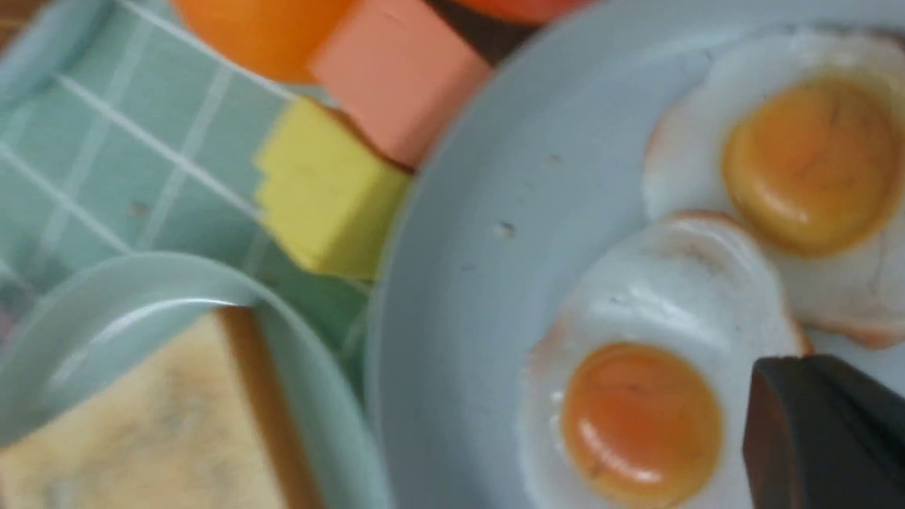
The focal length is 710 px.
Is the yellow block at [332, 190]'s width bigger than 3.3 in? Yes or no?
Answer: No
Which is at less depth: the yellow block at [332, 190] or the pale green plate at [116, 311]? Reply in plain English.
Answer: Measured from the camera, the closer of the yellow block at [332, 190] and the pale green plate at [116, 311] is the yellow block.
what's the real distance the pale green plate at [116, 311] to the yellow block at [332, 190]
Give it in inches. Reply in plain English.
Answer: The estimated distance from the yellow block at [332, 190] to the pale green plate at [116, 311] is 5.0 in.
